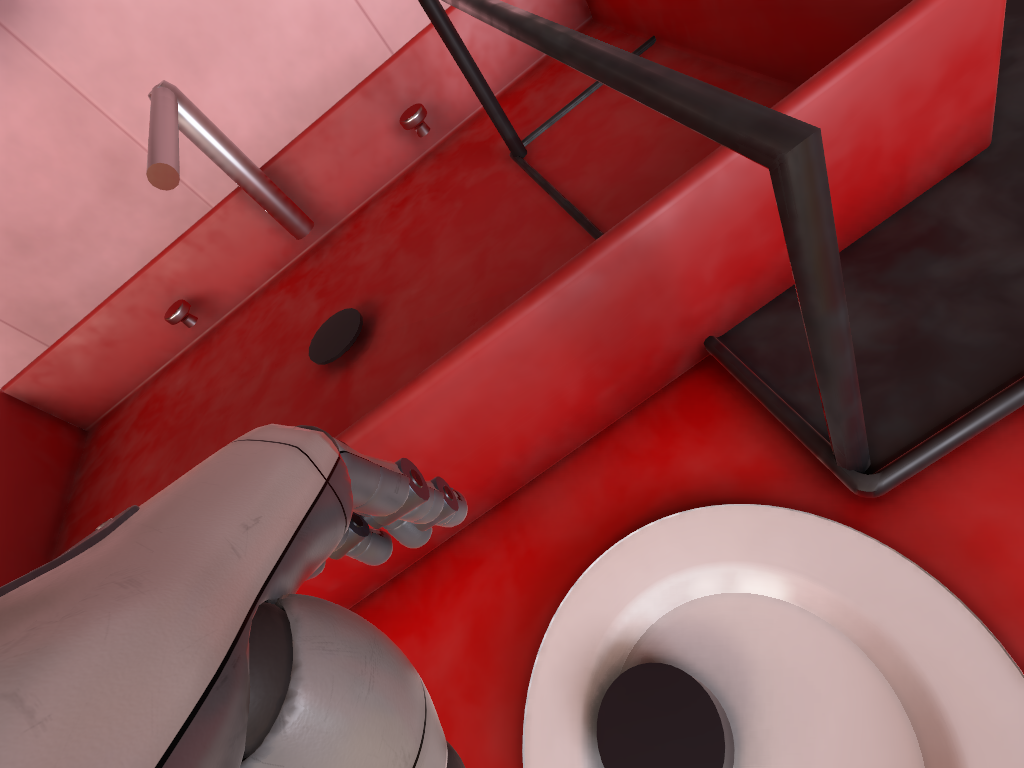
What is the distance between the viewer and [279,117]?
45.36 inches

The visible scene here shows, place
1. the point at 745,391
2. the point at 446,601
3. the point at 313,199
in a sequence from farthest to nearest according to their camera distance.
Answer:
the point at 313,199
the point at 446,601
the point at 745,391

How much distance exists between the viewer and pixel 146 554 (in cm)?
8.1

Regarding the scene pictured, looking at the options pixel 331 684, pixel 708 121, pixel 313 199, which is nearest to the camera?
pixel 331 684

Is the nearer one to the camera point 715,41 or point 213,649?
point 213,649

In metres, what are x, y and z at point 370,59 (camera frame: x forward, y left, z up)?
(1.144, 0.285, 0.654)

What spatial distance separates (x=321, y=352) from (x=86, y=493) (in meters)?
0.418

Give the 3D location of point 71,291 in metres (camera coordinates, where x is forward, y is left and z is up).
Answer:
(1.220, 0.946, 0.199)

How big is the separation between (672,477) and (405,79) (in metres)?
0.602

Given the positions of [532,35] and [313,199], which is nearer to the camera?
[532,35]

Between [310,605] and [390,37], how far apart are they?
128.6 cm

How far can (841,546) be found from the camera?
27.1 centimetres

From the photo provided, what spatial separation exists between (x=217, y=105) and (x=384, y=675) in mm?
1293

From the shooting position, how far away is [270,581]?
0.092m

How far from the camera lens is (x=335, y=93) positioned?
1.160 meters

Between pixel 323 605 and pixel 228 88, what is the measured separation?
50.21 inches

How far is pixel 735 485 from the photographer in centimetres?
32.8

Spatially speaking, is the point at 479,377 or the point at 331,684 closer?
the point at 331,684

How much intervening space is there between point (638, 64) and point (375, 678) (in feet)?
0.710

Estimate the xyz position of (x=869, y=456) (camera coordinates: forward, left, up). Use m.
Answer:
(0.281, -0.177, -0.036)

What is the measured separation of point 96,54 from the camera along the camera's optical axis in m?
0.997

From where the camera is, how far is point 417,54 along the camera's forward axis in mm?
688

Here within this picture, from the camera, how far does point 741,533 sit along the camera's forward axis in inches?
11.73
